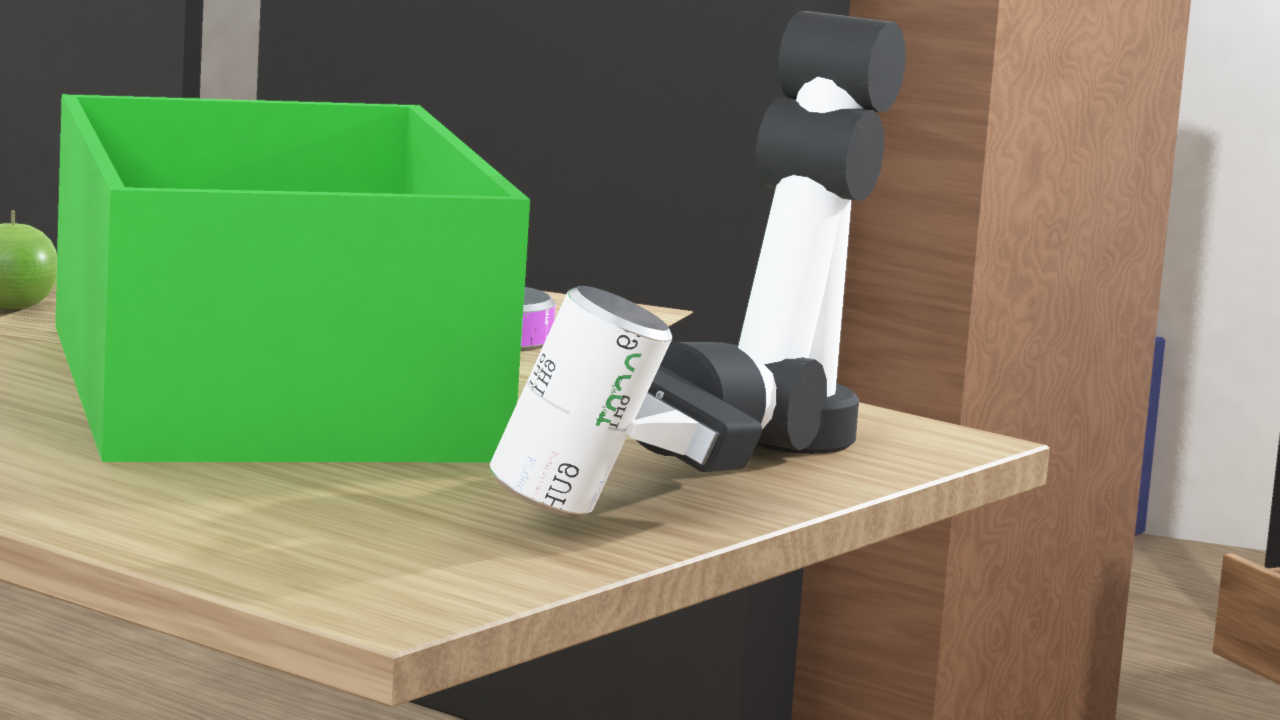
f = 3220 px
Question: Note to self: check how much farther point (848, 310) is from the camera than the can seen at (580, 401).
(A) 1.56m
(B) 2.68m
Answer: (A)

Question: Guess how far point (1136, 635) is from the lens.
(A) 4.17m
(B) 7.09m
(C) 12.08m
Answer: (A)

Question: What distance is there between point (1136, 635) and point (848, 310)?
(A) 0.96m
(B) 1.90m
Answer: (A)

Question: Give an estimate of the distance between the can seen at (580, 401) and point (384, 151).
(A) 1.67m
(B) 0.97m
(C) 0.57m
Answer: (C)

Question: Looking at this photo, what's the depth of point (565, 405)?
(A) 3.55m
(B) 1.85m
Answer: (B)

